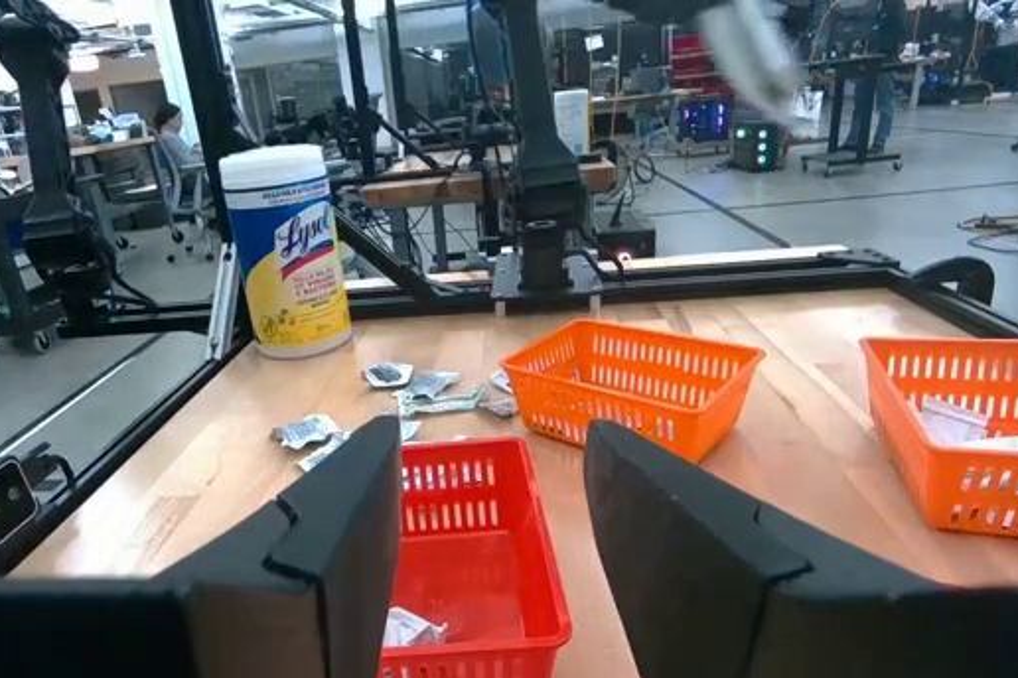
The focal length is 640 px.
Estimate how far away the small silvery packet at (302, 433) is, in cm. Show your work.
Real size ≈ 4.8 cm
Edges: (281, 442), (332, 422)
Apparent size = √((332 − 281)² + (442 − 422)²) = 55 px
Distance = focal length × real size / apparent size = 640 × 4.8 / 55 = 55.9 cm
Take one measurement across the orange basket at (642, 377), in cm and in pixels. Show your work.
Real size ≈ 17.3 cm
Edges: (505, 369), (740, 407)
Apparent size = √((740 − 505)² + (407 − 369)²) = 238 px
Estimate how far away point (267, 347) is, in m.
0.75
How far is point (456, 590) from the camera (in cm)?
36.1
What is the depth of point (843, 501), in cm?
40.3
